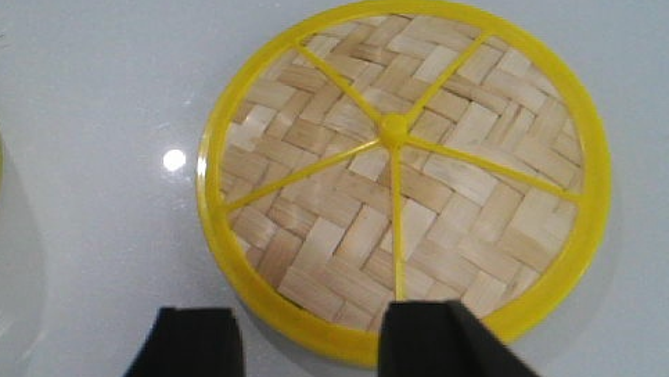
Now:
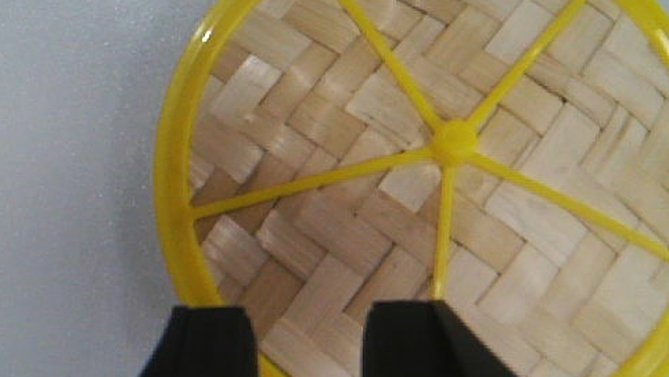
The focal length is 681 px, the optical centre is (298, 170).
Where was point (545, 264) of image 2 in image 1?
[470, 204]
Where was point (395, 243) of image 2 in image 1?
[364, 203]
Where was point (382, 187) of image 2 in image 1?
[351, 168]
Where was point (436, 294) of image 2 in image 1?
[397, 233]
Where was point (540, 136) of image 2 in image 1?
[455, 123]
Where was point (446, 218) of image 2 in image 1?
[396, 181]
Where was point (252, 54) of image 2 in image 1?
[257, 104]
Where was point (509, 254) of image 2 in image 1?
[443, 200]
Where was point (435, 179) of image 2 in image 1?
[386, 158]
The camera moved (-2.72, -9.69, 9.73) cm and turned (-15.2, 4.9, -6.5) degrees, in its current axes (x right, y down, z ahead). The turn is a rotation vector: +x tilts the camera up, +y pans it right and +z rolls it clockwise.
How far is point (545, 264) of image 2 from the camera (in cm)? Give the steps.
Match in image 1: (470, 204)
Lens distortion: small
With the camera's turn undone = (470, 204) rotated by (15.2, -4.9, 6.5) degrees = (417, 39)
Shift in y = 39 − 264 = -225 px
Pixels from centre = 39 − 170 = -131 px
Depth = (focal length × move down − pixels from centre × move ahead) ÷ shift = (681 × (-9.69) − (-131) × 9.73) ÷ (-225) = (-6598.89 − (-1274.63)) ÷ (-225) = -5324.26 ÷ (-225) = 23.7 cm
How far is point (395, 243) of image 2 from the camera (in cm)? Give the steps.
Match in image 1: (364, 203)
Lens distortion: small
With the camera's turn undone = (364, 203) rotated by (15.2, -4.9, 6.5) degrees = (312, 25)
Shift in y = 25 − 243 = -218 px
Pixels from centre = 25 − 170 = -145 px
Depth = (focal length × move down − pixels from centre × move ahead) ÷ shift = (681 × (-9.69) − (-145) × 9.73) ÷ (-218) = (-6598.89 − (-1410.85)) ÷ (-218) = -5188.04 ÷ (-218) = 23.8 cm
